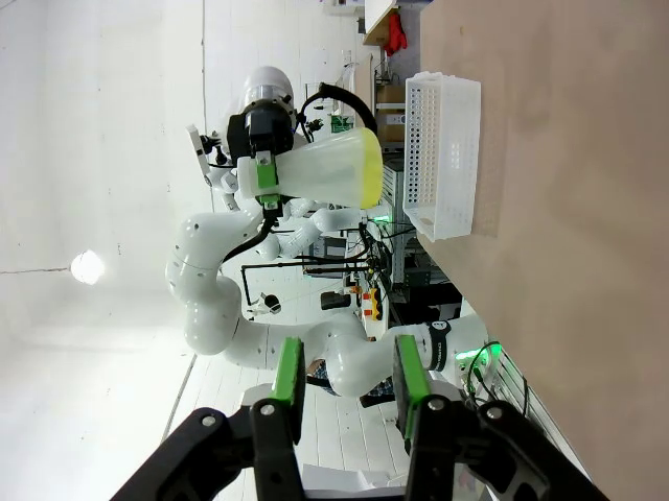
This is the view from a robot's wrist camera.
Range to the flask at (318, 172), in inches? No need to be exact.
About 18 inches

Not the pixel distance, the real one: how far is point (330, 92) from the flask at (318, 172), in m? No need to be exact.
About 0.20 meters

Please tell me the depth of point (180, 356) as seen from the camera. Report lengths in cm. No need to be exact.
About 384 centimeters

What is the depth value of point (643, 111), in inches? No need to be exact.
About 9 inches

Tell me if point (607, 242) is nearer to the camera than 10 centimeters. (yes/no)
No

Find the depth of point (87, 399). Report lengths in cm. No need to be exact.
About 307 centimeters

